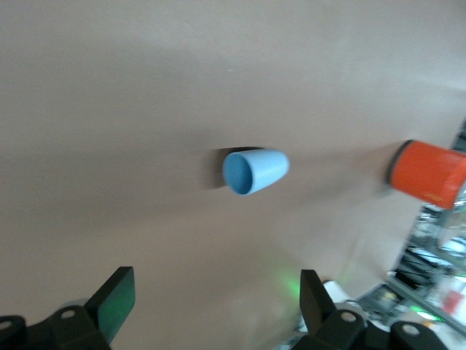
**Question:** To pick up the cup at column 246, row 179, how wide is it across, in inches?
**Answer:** 2.7 in.

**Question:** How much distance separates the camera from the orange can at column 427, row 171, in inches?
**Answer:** 33.4 in.

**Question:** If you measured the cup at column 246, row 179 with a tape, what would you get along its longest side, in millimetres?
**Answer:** 122 mm.

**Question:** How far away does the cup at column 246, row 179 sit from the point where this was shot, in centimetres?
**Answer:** 53.1 cm.

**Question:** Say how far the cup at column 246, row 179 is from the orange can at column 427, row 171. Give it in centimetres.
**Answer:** 64.7 cm.

